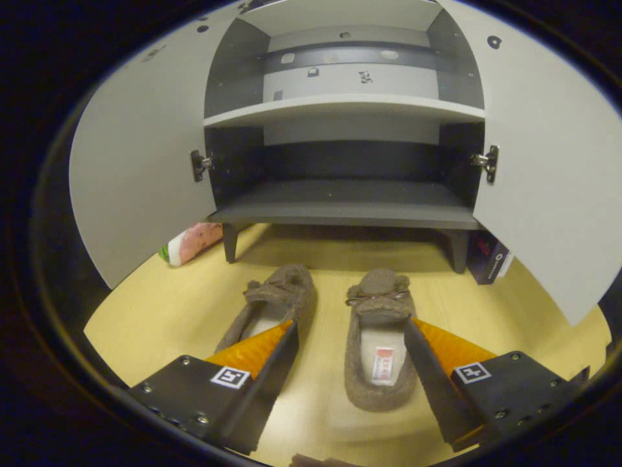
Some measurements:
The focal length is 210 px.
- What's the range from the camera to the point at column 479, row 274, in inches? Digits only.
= 10.6
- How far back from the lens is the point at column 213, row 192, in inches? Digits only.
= 14.8
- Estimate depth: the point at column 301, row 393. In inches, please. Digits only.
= 6.9
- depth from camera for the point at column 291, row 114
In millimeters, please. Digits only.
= 331
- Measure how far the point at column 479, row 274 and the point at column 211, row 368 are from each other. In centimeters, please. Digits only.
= 39.7
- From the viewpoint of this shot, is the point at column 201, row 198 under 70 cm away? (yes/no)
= Yes
